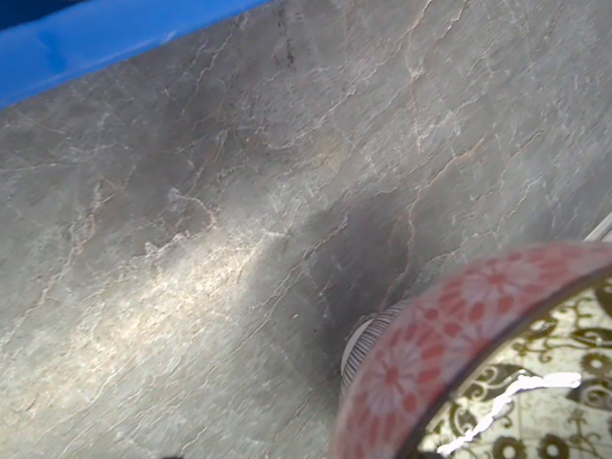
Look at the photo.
How far does the camera sit from the spot at (123, 273)? [inches]
8.1 inches
Measure the straight-line distance from the spot at (43, 362) to the spot at (157, 405). [inches]
2.3 inches
Kindly provide the distance between the spot at (90, 368) and the spot at (513, 0). [inches]
12.7 inches
